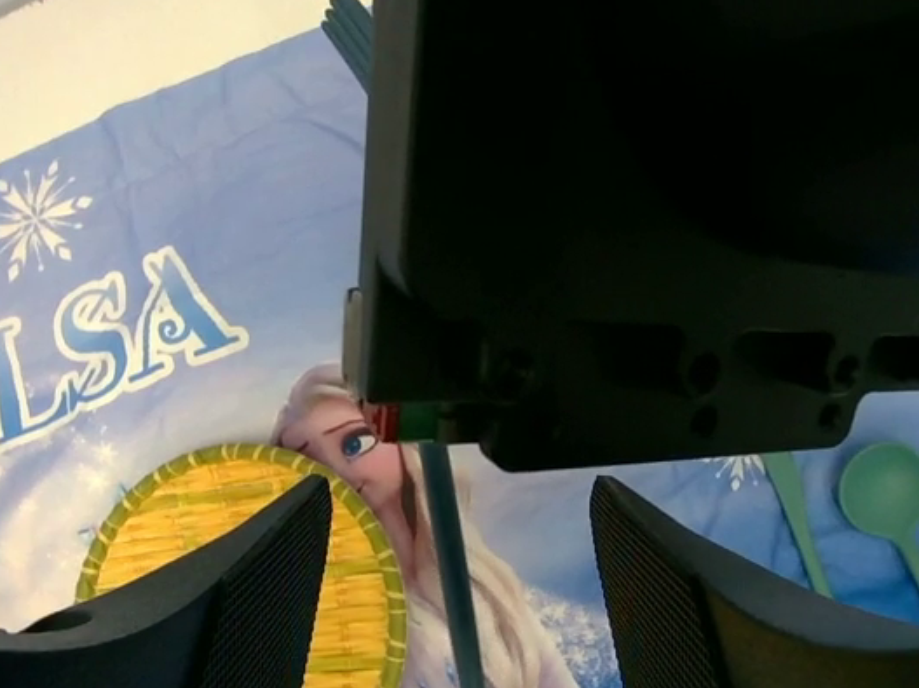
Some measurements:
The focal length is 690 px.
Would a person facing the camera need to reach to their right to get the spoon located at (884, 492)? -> No.
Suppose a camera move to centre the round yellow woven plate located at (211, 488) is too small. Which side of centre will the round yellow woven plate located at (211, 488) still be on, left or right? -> Left.
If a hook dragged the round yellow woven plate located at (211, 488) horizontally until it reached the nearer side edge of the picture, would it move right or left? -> Left.
